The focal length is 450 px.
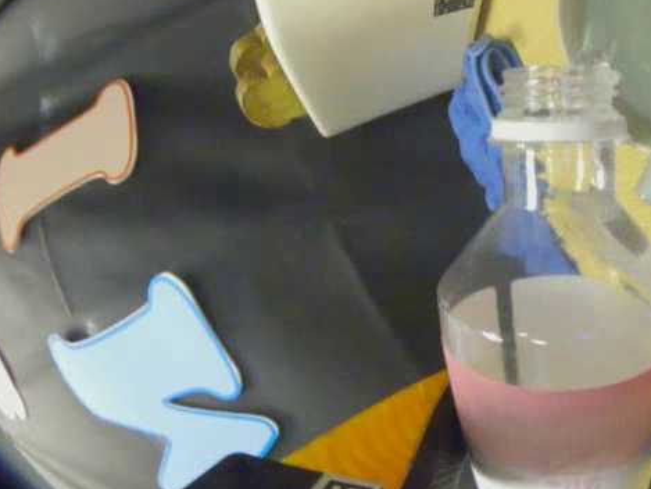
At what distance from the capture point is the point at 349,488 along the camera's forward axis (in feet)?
0.272

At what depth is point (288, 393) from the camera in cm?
52.0

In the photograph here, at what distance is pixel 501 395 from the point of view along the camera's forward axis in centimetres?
9.1

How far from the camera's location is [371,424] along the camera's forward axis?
11.5 cm

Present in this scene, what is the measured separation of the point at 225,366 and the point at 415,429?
0.461 m

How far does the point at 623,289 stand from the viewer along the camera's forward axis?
0.075 meters

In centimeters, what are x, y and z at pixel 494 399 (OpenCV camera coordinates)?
(3.5, 4.2, 9.3)

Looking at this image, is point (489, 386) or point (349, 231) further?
point (349, 231)

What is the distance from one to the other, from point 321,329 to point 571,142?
1.496ft

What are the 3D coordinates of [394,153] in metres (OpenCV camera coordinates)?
(0.075, -0.113, 0.480)

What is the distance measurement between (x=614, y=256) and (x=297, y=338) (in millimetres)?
460

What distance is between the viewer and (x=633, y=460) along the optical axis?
86 mm

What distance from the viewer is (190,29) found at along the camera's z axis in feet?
1.706

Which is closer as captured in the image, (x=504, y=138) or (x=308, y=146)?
(x=504, y=138)

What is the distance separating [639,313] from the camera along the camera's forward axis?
0.243 ft

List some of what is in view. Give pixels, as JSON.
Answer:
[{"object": "clear water bottle", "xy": [557, 325]}]

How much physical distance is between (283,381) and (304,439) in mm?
97

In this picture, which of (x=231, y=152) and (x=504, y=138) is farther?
(x=231, y=152)
